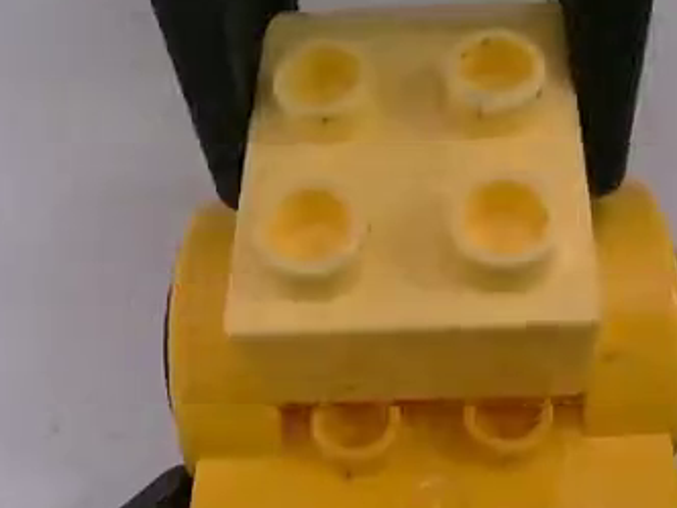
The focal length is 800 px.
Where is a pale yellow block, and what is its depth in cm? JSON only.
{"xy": [380, 315], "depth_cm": 6.6}
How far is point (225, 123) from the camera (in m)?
0.077
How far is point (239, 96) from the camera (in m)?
0.076
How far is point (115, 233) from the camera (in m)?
0.129
